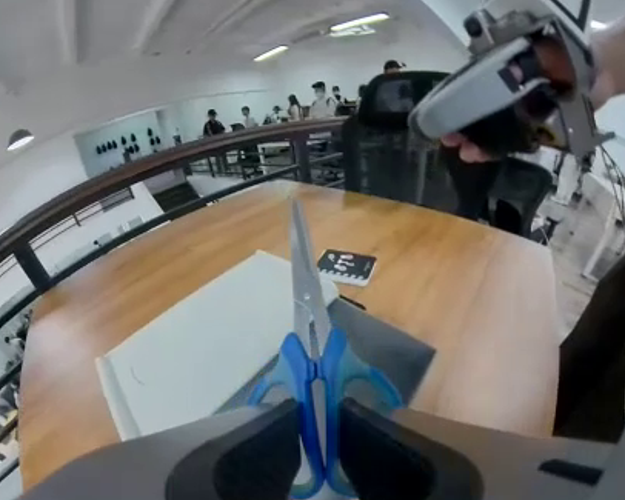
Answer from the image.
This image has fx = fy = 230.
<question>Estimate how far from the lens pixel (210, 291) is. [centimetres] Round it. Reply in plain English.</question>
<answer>Pixel (210, 291) appears at a camera distance of 27 centimeters.</answer>
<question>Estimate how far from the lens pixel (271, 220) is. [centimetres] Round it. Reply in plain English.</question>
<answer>Pixel (271, 220) appears at a camera distance of 63 centimeters.</answer>
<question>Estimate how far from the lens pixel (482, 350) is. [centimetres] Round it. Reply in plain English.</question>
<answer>Pixel (482, 350) appears at a camera distance of 24 centimeters.</answer>
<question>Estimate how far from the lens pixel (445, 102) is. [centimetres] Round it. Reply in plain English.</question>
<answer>Pixel (445, 102) appears at a camera distance of 13 centimeters.</answer>
